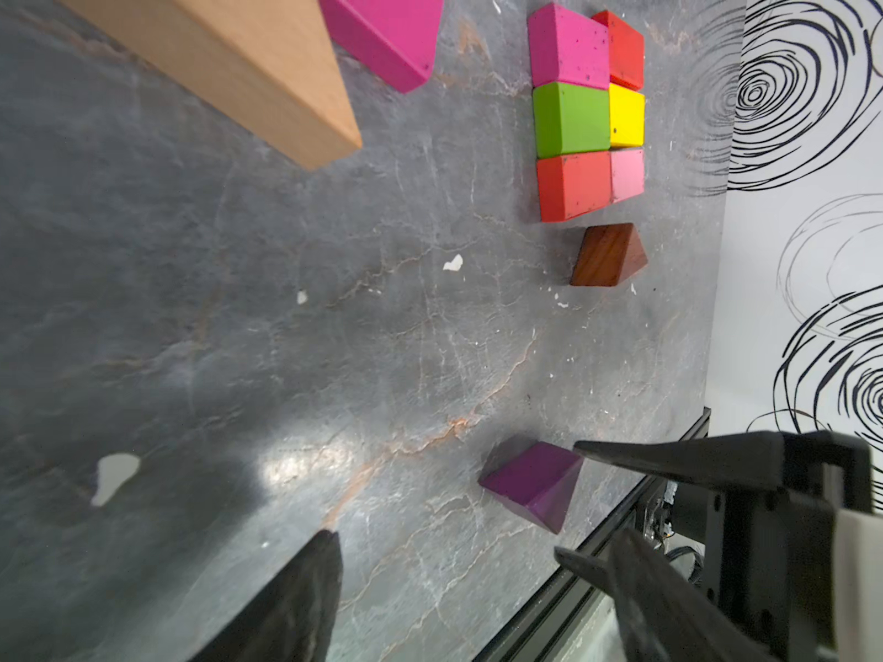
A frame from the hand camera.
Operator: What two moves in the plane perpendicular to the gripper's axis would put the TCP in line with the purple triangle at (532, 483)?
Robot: 1.1 in right; 2.1 in down.
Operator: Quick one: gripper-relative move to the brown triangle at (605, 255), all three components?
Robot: 3.2 in right; 1.1 in up; 6.2 in forward.
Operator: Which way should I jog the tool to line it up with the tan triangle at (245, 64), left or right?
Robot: Left.
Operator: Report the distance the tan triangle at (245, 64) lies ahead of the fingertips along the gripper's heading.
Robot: ~0.9 in.
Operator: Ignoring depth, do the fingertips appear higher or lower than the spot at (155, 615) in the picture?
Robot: Higher.
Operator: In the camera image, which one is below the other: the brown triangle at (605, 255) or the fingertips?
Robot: The fingertips.
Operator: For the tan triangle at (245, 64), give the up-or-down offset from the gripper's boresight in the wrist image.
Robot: 3.9 in up.
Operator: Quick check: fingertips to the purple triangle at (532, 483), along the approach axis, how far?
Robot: ~2.6 in.
